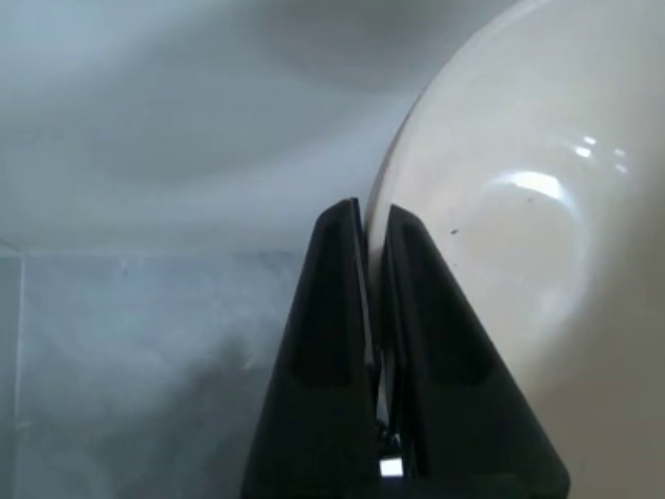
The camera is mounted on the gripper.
[request] Depth estimate for the spot at pixel (109, 282), please.
(1) 753 mm
(2) 226 mm
(3) 504 mm
(4) 338 mm
[reply] (1) 753 mm
[request] Please tell me the depth of the spot at pixel (207, 486) as seen from the camera.
(1) 381 mm
(2) 771 mm
[reply] (2) 771 mm
[request] I'd like the distance from the camera to the spot at pixel (89, 383).
(1) 412 mm
(2) 742 mm
[reply] (2) 742 mm
[request] Tell me how far into the scene the spot at pixel (175, 466) sits, measured from the camera.
(1) 1152 mm
(2) 763 mm
(3) 505 mm
[reply] (2) 763 mm
[request] Estimate the distance that separates the spot at pixel (184, 327) and the spot at pixel (214, 301).
(1) 392 mm
(2) 107 mm
(3) 56 mm
(4) 205 mm
[reply] (3) 56 mm
[request] distance from camera to the spot at pixel (184, 327)?
(1) 3048 mm
(2) 1538 mm
(3) 776 mm
[reply] (3) 776 mm
[request] How far does the camera sit from the spot at pixel (225, 276)?
(1) 794 mm
(2) 547 mm
[reply] (1) 794 mm
[request] depth from camera for the spot at pixel (214, 301)
(1) 788 mm
(2) 1576 mm
(3) 1115 mm
[reply] (1) 788 mm
